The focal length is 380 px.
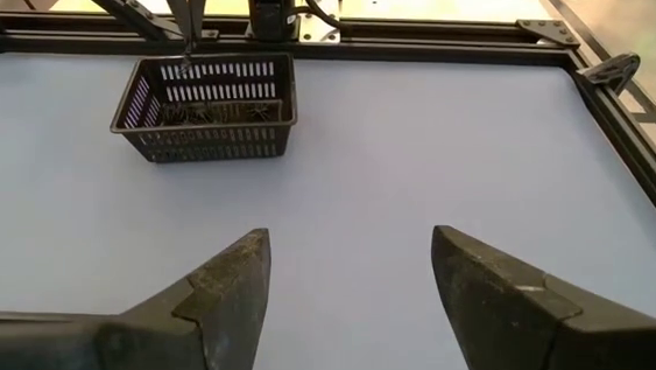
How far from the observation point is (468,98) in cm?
42.9

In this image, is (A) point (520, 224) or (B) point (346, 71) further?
(B) point (346, 71)

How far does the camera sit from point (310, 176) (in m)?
0.347

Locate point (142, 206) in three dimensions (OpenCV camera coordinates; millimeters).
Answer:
(-160, 18, 318)

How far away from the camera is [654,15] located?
2.456m

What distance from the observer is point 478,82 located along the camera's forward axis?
1.473 ft

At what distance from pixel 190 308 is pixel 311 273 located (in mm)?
230

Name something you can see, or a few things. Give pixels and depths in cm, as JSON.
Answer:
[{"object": "black tray", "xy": [209, 109], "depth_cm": 39.6}]

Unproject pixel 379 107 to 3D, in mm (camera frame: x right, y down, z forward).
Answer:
(55, -83, 413)

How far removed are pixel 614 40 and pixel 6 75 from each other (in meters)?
2.844

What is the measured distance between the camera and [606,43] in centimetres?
222.8

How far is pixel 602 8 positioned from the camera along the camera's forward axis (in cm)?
251.5

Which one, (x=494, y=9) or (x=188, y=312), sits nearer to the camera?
(x=188, y=312)

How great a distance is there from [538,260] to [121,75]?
18.54 inches

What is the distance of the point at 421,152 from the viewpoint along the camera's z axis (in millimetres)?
372

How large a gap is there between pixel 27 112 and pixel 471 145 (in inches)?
18.38

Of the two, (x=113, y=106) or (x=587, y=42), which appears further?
(x=587, y=42)

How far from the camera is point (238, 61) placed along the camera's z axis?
0.379m
